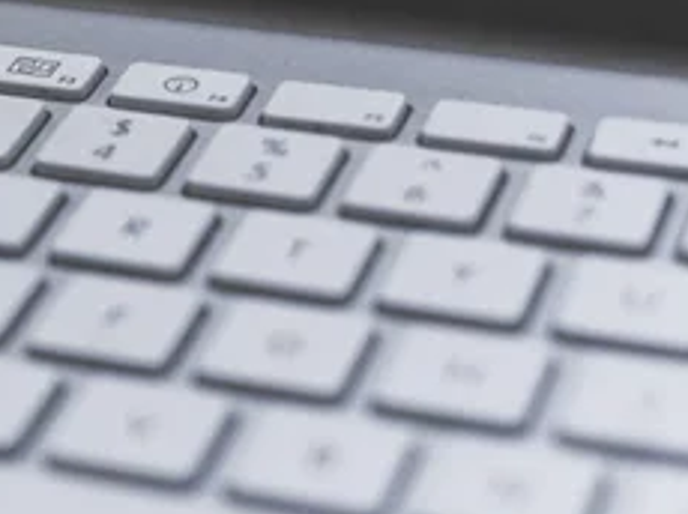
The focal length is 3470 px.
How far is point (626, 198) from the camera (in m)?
0.385
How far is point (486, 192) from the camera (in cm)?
39.0
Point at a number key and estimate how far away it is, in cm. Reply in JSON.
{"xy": [590, 210], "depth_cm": 38.4}
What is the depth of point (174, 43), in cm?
43.1
